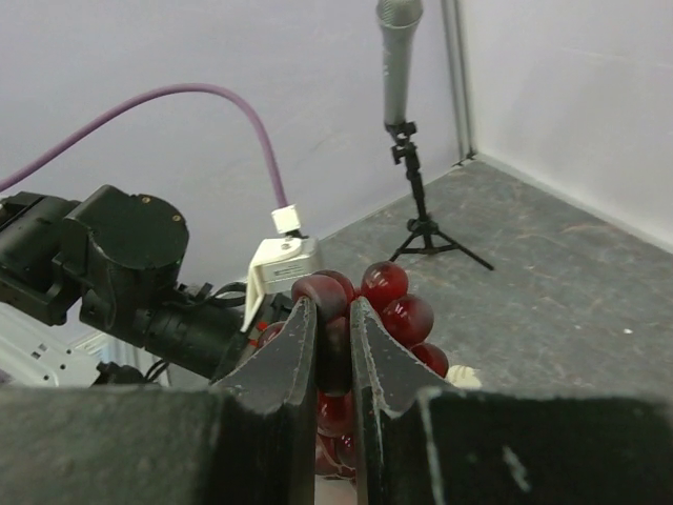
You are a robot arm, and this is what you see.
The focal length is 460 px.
(1) Please determine whether the spot at column 61, row 129 is closer to the camera than the spot at column 420, row 34. Reply YES or NO.
Solution: YES.
(2) Judging by depth only, is the spot at column 186, row 183 nearer to the viewer than the spot at column 242, row 458? Reply YES or NO.
Solution: NO.
(3) Of the two, the spot at column 600, row 312 and the spot at column 500, row 89, which is closest to the camera? Answer in a sentence.
Solution: I'd say the spot at column 600, row 312.
(4) Report the point-to-point distance between the spot at column 420, row 34 and the spot at column 600, row 312. In mm, please. Answer in a sentence.
Solution: They're about 566 millimeters apart.
